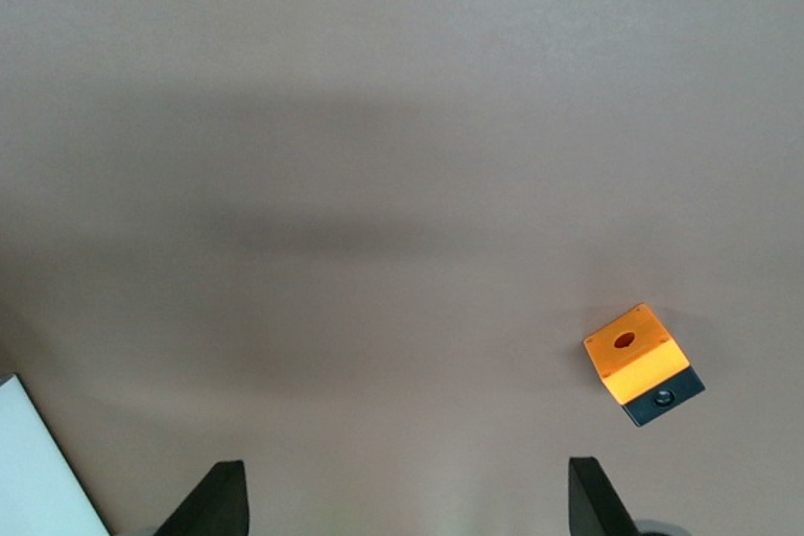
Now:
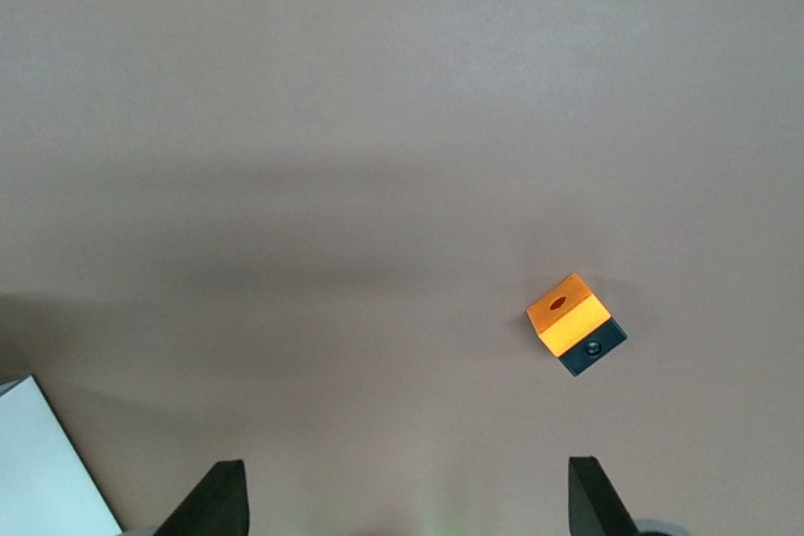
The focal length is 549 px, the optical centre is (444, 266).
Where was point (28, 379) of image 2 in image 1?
[12, 379]
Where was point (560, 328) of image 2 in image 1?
[628, 374]
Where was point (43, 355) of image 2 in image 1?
[29, 351]
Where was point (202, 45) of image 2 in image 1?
[224, 5]
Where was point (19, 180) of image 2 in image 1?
[1, 153]
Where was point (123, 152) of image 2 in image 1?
[125, 128]
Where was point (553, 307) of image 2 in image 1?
[618, 345]
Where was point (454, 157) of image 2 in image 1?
[518, 161]
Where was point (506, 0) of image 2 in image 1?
out of view
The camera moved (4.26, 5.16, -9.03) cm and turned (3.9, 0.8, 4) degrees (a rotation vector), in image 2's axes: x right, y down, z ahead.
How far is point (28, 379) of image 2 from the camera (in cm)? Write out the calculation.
Match in image 1: (12, 379)
Lens distortion: small
With the camera's turn undone = (12, 379) rotated by (-3.9, -0.8, -4) degrees = (2, 451)
Disparity in y = 451 - 379 = 72 px
Pixels from centre = 451 - 266 = 185 px
Depth = (focal length × move down - pixels from centre × move ahead) / disparity = (549 × 5.16 - 185 × (-9.03)) / 72 = (2832.84 - (-1670.55)) / 72 = 4503.39 / 72 = 62.5 cm
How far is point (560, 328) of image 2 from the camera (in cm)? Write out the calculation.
Match in image 1: (628, 374)
Lens distortion: small
With the camera's turn undone = (628, 374) rotated by (-3.9, -0.8, -4) degrees = (631, 400)
Disparity in y = 400 - 328 = 72 px
Pixels from centre = 400 - 266 = 134 px
Depth = (focal length × move down - pixels from centre × move ahead) / disparity = (549 × 5.16 - 134 × (-9.03)) / 72 = (2832.84 - (-1210.02)) / 72 = 4042.86 / 72 = 56.2 cm
